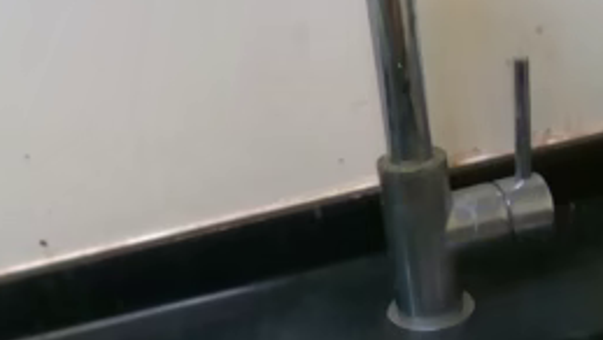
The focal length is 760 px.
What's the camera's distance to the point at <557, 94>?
It's roughly 49.4 centimetres from the lens.
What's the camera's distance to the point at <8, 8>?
It's roughly 43.3 centimetres from the lens.
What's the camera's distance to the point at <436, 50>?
It's roughly 47.3 centimetres from the lens.
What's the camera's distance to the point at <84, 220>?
It's roughly 47.3 centimetres from the lens.
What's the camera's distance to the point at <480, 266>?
It's roughly 44.6 centimetres from the lens.
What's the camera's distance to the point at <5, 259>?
It's roughly 47.2 centimetres from the lens.
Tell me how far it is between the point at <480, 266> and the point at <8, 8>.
I get 30.7 centimetres.
